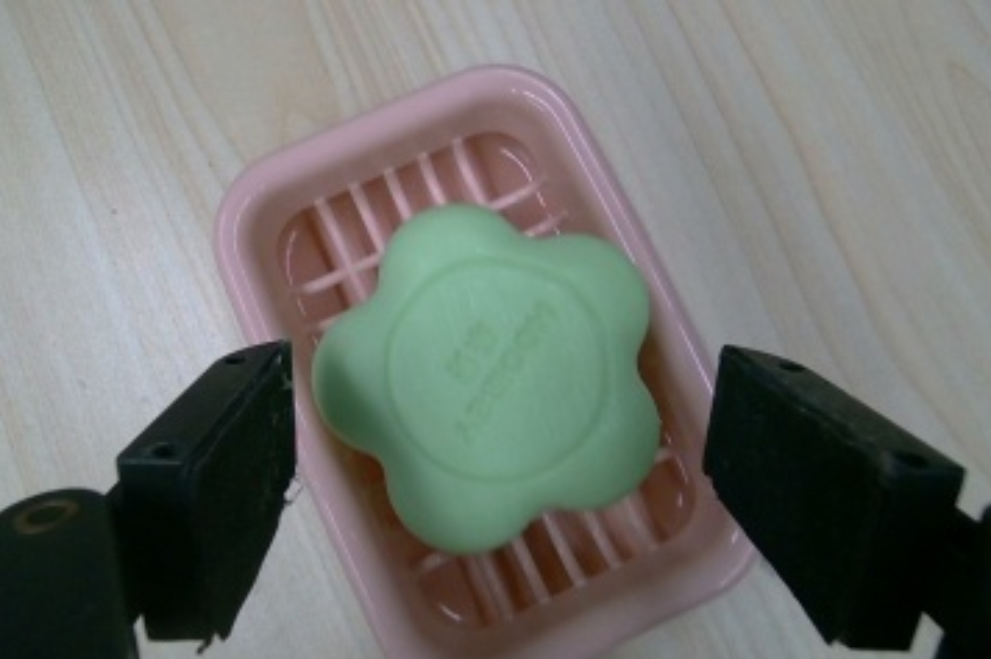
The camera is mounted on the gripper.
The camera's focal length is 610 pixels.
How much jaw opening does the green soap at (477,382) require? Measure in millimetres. 63 millimetres
